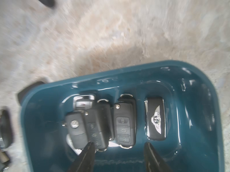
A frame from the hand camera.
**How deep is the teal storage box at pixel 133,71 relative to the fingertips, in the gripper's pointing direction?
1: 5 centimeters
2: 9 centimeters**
1

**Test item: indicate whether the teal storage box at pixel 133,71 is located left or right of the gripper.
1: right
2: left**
1

